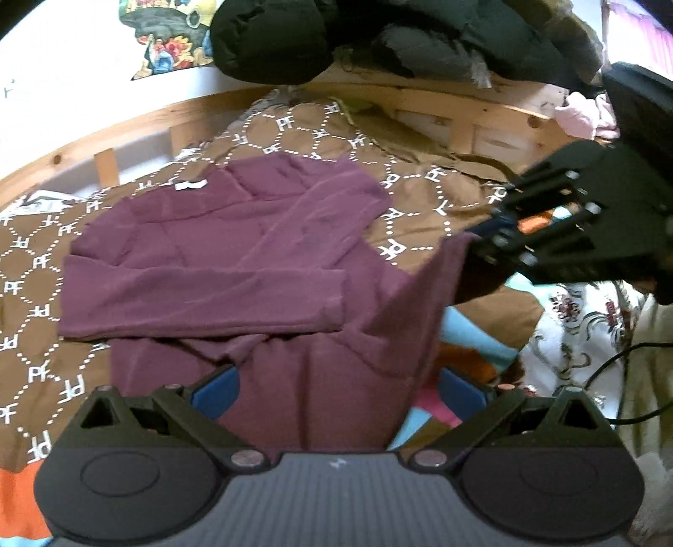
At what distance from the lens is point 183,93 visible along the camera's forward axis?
23.16 inches

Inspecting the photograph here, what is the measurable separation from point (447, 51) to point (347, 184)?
312 millimetres

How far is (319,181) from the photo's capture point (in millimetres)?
470

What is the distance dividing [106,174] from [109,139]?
0.08 m

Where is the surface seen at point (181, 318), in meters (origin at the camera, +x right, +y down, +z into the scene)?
(-0.152, 0.026, 0.273)

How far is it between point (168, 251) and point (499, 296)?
0.41 m

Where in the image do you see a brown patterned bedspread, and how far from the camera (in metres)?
[420,185], 0.426 metres

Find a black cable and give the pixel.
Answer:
(610,361)

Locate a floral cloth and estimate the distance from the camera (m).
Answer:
[589, 327], 0.245 m

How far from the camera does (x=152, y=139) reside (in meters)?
0.56

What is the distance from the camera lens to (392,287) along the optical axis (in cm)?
31.8

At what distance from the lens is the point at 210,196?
1.462 feet

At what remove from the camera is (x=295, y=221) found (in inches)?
15.79

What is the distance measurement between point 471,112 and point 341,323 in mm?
501

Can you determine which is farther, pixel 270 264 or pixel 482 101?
pixel 482 101

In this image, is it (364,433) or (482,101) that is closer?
(364,433)

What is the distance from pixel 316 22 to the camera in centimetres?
40.0

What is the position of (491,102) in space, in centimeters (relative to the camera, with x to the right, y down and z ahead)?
(28.8, -36.0, 46.3)

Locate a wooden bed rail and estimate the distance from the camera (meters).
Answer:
[462, 109], 0.503 meters

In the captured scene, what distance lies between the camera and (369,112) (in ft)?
1.96

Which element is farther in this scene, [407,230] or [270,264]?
[407,230]
